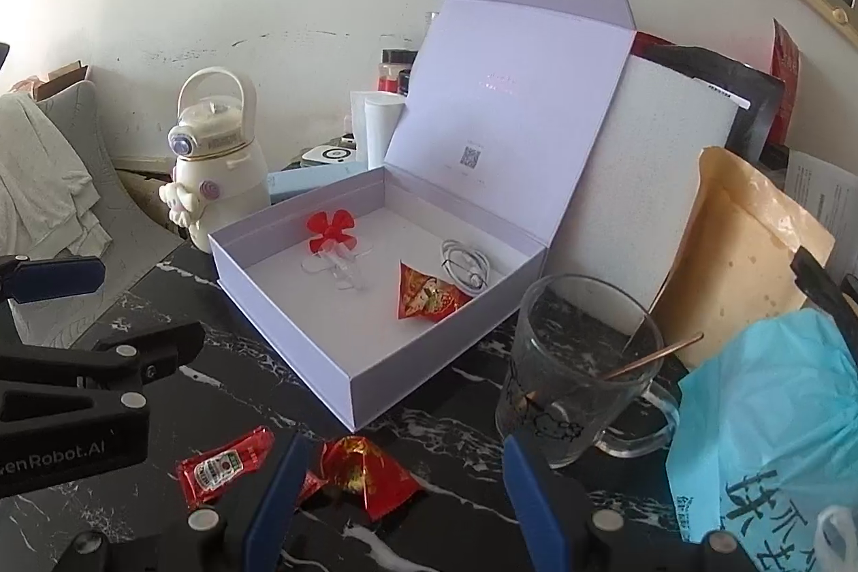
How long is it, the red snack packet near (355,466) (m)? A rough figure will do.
Approximately 0.06 meters.

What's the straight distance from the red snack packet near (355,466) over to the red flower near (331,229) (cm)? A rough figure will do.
Close to 26 centimeters.

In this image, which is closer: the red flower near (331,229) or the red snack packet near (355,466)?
Closer: the red snack packet

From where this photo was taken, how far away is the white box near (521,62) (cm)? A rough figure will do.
The camera is 33 centimeters from the white box near (521,62).

